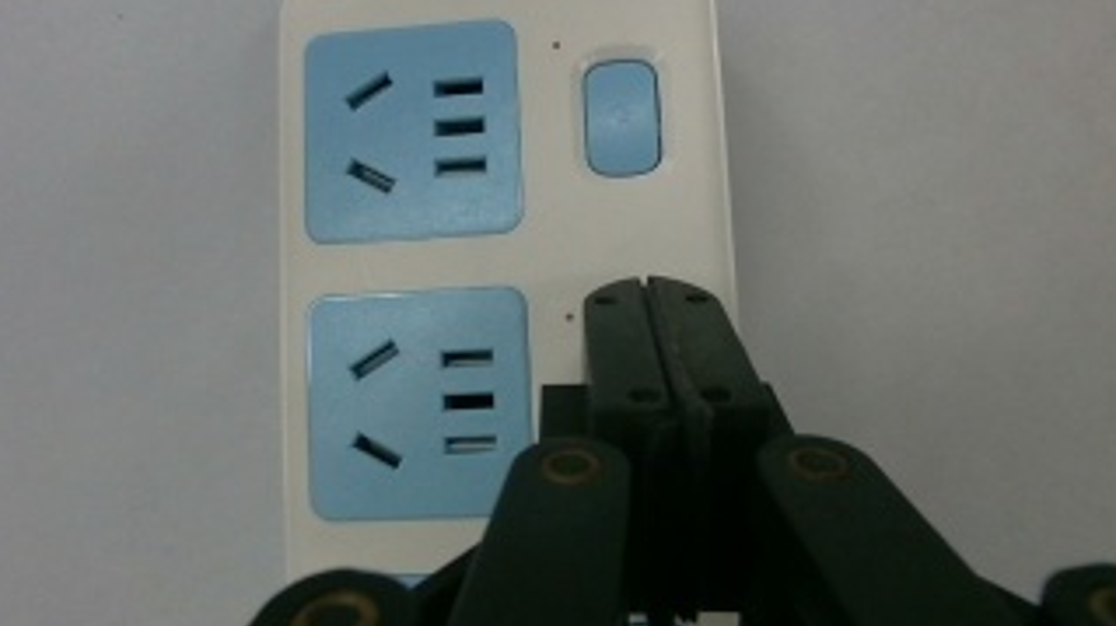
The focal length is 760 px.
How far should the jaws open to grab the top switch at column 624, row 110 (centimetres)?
My estimate is 1.1 cm.
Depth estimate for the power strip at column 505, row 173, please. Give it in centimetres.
It's roughly 11.6 cm from the lens.
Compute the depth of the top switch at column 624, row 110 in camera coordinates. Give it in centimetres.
About 11.6 cm from the camera.
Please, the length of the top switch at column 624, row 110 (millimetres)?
I'd guess 18 mm.
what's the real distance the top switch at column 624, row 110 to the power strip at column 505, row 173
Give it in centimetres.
It's about 2.1 cm.
